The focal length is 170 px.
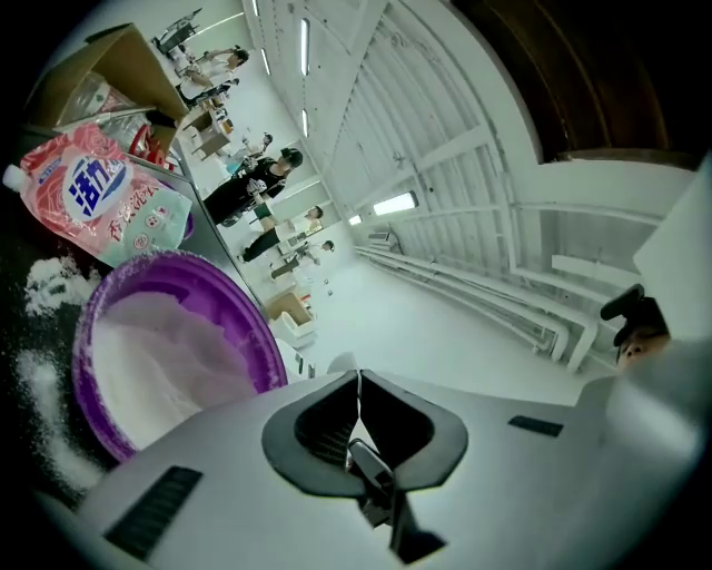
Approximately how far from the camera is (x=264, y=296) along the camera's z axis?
8.483ft

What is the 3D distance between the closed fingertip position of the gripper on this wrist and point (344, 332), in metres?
2.61

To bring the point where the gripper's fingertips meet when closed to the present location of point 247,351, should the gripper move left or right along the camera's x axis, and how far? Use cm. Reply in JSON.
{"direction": "left", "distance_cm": 11.7}

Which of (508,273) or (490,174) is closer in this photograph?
(490,174)

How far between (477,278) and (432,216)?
49.76 inches

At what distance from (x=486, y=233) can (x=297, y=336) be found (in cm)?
283.9

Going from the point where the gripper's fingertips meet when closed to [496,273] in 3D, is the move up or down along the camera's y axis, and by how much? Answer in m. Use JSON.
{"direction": "up", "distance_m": 0.216}

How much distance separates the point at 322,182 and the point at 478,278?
15.848 feet

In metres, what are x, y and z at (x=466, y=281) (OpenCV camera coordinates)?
(1.200, -0.072, 1.609)

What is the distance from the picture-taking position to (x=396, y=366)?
1665mm

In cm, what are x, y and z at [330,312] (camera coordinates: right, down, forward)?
(-50.2, 51.5, 347.4)

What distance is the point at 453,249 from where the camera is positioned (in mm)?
2190

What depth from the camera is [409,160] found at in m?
2.04

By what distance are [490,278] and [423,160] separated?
166.0 cm

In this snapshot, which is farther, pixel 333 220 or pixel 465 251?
pixel 333 220

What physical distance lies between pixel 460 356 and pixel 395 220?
2997 mm

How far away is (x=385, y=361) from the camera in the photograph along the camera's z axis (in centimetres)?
179.4

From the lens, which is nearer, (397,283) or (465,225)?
(465,225)

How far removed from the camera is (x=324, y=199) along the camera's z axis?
4638 millimetres

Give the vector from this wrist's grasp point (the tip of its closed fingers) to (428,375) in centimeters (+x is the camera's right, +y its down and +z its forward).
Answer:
(69.1, 77.9, 129.8)

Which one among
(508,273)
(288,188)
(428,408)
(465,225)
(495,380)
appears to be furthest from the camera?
(288,188)

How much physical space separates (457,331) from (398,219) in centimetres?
253.2

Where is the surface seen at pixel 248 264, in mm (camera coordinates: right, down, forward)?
(-1762, -389, 2504)

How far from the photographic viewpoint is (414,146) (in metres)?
1.78

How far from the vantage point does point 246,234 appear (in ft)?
8.21

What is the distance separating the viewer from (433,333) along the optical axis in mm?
1858

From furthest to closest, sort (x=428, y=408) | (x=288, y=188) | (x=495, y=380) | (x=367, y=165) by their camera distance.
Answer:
1. (x=288, y=188)
2. (x=367, y=165)
3. (x=495, y=380)
4. (x=428, y=408)
